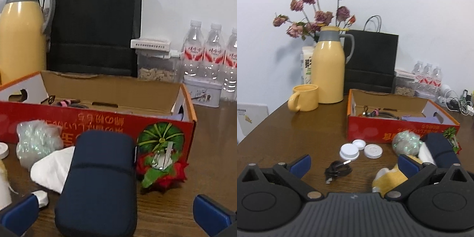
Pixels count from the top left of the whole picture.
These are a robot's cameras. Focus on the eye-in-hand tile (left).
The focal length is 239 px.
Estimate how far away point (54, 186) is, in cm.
23.5
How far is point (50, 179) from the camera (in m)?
0.239
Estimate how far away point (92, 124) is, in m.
0.300
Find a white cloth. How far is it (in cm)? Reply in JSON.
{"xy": [54, 169], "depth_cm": 25.0}
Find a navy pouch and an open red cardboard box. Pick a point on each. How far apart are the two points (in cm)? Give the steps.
Navy pouch: at (99, 187), depth ≈ 21.3 cm
Open red cardboard box: at (65, 126), depth ≈ 30.9 cm
Offset in the image plane ≈ 7.9 cm
Depth offset = 30.9 − 21.3 = 9.6 cm
Total distance = √(offset in the image plane² + depth offset²) = √(7.9² + 9.6²) = 12.4 cm
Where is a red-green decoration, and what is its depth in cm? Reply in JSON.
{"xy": [161, 162], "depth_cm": 26.5}
